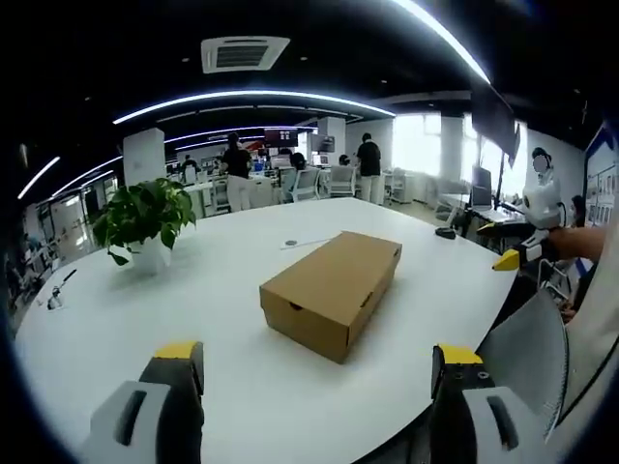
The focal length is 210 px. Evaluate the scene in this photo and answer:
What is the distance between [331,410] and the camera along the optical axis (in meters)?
0.208

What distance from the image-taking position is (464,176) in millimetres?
3337

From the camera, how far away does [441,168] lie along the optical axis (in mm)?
3758

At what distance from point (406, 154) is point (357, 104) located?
5.660ft

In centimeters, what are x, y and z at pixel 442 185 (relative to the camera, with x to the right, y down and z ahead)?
(277.3, -150.9, 381.3)

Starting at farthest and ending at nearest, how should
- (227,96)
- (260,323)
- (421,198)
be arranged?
(421,198) → (227,96) → (260,323)

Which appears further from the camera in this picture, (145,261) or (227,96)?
(227,96)

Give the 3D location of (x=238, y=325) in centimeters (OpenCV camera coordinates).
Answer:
(-15.4, 13.9, 34.8)

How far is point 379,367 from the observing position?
26.7 cm

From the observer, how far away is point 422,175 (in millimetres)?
4170

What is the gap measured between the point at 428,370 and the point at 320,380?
6.73 inches

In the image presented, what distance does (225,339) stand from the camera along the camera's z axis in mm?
312

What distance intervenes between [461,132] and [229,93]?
4.828 metres

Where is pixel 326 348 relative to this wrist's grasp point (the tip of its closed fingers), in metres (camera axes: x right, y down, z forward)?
(0.013, 0.092, 0.154)

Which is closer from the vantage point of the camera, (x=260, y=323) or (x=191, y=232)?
(x=260, y=323)

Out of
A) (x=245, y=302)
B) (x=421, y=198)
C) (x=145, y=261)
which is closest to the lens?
(x=245, y=302)

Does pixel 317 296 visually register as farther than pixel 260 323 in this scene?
No

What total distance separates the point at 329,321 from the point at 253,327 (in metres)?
0.173

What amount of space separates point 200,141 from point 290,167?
13.149 feet

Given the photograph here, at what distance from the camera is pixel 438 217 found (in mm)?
2304

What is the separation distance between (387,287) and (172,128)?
6.684 meters

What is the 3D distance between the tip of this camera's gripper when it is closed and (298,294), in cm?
17.1

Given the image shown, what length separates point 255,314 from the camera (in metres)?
0.377

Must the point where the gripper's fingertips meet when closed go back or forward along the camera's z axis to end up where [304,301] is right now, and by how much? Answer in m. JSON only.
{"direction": "forward", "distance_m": 0.155}

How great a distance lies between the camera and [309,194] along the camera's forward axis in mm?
2875

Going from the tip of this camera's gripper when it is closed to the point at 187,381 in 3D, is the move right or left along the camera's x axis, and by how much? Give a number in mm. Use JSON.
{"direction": "left", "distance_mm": 52}

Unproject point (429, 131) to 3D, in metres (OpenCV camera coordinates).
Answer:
(2.603, -2.831, 3.670)
